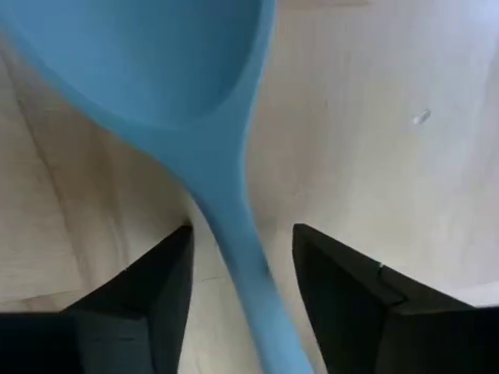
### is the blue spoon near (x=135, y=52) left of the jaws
Yep.

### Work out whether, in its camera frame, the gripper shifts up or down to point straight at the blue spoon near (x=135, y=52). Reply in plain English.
Up from the camera's view.

